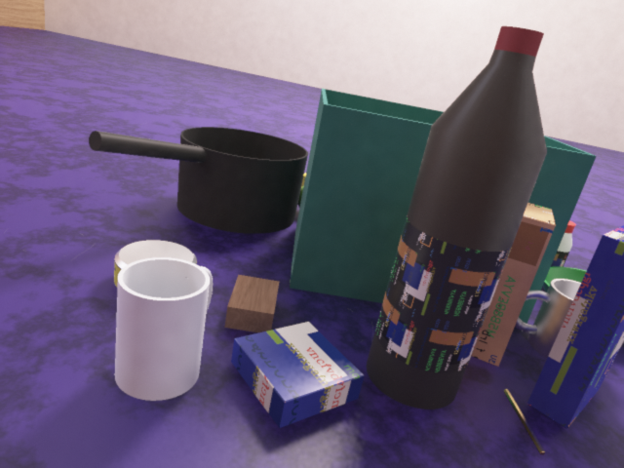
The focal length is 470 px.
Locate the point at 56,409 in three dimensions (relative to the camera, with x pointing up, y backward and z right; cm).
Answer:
(-12.7, -34.0, -18.5)

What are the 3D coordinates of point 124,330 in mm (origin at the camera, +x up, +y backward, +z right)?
(-71, -347, -139)

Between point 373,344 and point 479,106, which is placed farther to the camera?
point 373,344

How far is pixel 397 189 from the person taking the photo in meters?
0.522

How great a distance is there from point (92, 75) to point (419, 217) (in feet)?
6.311

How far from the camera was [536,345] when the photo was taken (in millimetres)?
538

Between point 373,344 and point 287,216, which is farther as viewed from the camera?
point 287,216

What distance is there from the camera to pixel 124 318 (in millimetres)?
344

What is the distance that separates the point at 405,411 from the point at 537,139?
245 mm

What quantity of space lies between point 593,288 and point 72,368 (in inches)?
17.05

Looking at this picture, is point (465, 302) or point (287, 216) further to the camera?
point (287, 216)

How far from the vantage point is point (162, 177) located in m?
0.867

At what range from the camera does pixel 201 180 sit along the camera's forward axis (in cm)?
67.5

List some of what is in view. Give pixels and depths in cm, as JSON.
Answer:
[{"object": "block", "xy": [252, 304], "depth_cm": 47.2}, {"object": "box", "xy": [295, 372], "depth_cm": 38.4}, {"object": "mug", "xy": [160, 327], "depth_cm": 33.9}, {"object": "pot", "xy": [226, 177], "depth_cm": 66.1}]

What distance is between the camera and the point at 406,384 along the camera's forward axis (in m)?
0.406

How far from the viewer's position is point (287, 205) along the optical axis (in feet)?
2.366

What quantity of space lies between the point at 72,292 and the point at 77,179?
0.366m

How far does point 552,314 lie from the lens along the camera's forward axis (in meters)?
0.520
